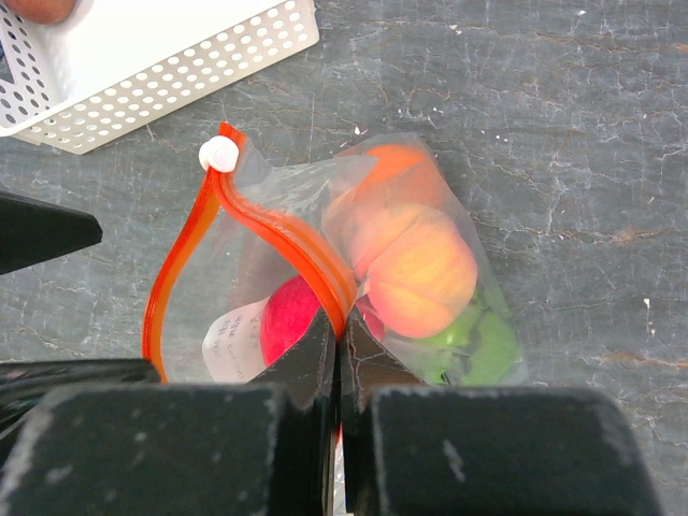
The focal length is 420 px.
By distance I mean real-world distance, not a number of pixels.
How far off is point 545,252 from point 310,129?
23.5 centimetres

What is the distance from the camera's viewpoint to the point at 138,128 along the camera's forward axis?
0.412 metres

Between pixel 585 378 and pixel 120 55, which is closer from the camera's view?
pixel 585 378

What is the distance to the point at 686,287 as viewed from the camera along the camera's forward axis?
1.111 ft

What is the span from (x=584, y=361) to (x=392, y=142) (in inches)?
9.74

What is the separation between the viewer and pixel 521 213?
0.359 metres

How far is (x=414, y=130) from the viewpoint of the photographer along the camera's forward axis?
1.235ft

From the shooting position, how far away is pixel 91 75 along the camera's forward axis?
0.420 m

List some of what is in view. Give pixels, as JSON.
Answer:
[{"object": "zip-top bag", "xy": [302, 183]}, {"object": "zipper", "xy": [280, 237]}]

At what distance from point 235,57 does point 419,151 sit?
18.0cm

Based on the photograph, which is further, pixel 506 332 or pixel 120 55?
pixel 120 55

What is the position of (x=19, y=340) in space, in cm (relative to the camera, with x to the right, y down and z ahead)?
(-32.1, 8.0, 41.2)

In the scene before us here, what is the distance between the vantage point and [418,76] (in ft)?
1.245

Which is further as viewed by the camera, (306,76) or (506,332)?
(306,76)

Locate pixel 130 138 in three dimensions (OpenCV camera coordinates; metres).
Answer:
(-0.211, -0.120, 0.412)

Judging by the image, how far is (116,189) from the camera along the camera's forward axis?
1.344 feet

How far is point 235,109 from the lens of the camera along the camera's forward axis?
400 millimetres

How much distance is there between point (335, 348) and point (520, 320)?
0.954ft
